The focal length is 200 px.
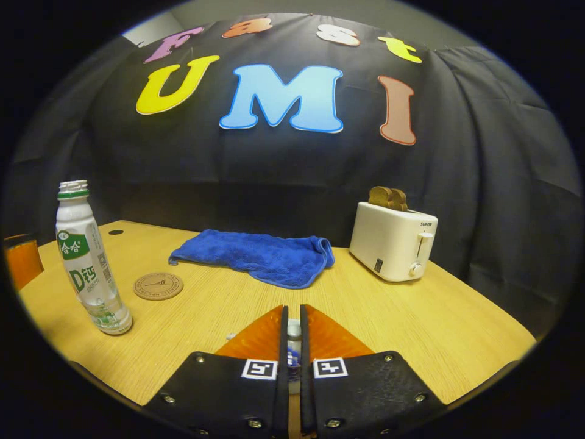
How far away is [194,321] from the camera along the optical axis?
0.660ft

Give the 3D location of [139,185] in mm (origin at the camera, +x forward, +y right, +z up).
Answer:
(527, -543, 145)

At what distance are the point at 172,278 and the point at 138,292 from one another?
79 mm

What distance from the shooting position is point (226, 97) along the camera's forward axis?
479mm

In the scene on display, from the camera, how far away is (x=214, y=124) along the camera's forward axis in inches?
19.72

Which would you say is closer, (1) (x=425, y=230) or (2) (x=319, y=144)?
(1) (x=425, y=230)

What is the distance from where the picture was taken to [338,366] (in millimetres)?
59

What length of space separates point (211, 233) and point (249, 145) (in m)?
0.31

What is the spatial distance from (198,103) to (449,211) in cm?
94.5

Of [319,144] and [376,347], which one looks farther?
[319,144]

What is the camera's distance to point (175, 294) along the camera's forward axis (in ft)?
0.82

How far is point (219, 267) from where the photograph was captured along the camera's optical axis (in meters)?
0.38

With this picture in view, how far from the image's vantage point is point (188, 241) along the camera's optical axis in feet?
1.50

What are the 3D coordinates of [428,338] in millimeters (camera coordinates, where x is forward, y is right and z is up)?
(171, 194, -188)

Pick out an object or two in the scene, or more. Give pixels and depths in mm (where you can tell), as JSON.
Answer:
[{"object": "coaster", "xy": [158, 285], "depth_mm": 260}, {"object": "teapot lid", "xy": [294, 333]}]

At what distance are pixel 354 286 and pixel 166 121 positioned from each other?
78.1 centimetres

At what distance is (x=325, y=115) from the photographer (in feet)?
1.65

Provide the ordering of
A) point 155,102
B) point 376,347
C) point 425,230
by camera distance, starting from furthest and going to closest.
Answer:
point 155,102 > point 425,230 > point 376,347
